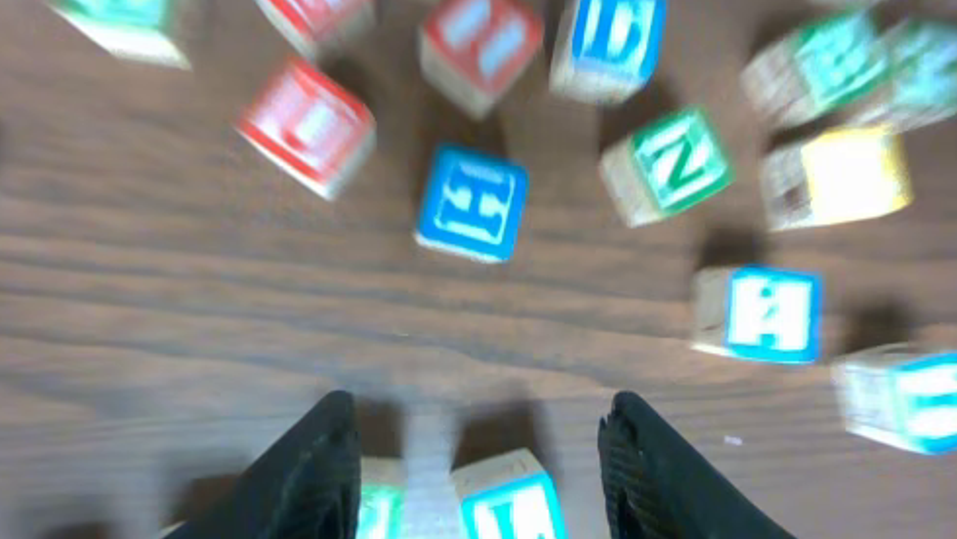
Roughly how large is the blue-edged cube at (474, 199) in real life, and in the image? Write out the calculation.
True span ≈ 3.3 cm
Edges: (461, 254), (485, 155)
Apparent span = sqrt((485 - 461)^2 + (254 - 155)^2) = 102 px
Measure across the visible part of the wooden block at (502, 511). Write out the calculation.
True span ≈ 3.0 cm
Edges: (461, 521), (556, 499)
Apparent span = sqrt((556 - 461)^2 + (521 - 499)^2) = 98 px
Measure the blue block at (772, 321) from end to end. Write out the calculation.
True span ≈ 3.1 cm
Edges: (771, 363), (775, 271)
Apparent span = sqrt((775 - 771)^2 + (363 - 271)^2) = 92 px
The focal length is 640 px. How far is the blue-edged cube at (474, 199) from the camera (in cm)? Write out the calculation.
Distance from the camera = focal length * true span / apparent span = 640 * 3.3 / 102 = 20.7 cm
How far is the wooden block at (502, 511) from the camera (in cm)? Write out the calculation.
Distance from the camera = focal length * true span / apparent span = 640 * 3.0 / 98 = 19.6 cm
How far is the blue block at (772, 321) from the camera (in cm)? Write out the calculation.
Distance from the camera = focal length * true span / apparent span = 640 * 3.1 / 92 = 21.6 cm
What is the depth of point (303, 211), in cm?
22.6
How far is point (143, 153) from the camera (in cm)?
22.1
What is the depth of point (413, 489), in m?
0.221
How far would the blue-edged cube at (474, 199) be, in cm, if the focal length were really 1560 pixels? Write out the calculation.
Distance from the camera = focal length * true span / apparent span = 1560 * 3.3 / 102 = 50.5 cm
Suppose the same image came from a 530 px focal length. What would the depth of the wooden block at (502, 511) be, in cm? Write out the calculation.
Distance from the camera = focal length * true span / apparent span = 530 * 3.0 / 98 = 16.2 cm
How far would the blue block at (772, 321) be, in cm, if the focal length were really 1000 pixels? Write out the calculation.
Distance from the camera = focal length * true span / apparent span = 1000 * 3.1 / 92 = 33.7 cm
